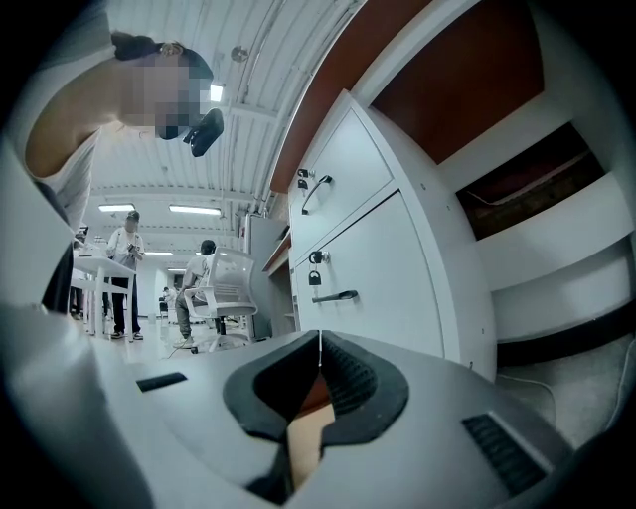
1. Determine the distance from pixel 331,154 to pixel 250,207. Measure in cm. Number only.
394.4
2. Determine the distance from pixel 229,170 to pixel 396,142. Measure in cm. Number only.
335.5
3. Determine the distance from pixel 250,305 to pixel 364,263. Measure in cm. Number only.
123.2
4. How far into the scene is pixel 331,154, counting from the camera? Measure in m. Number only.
0.232
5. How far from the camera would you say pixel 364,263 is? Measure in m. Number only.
0.171
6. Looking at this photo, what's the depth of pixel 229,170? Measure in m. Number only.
2.454
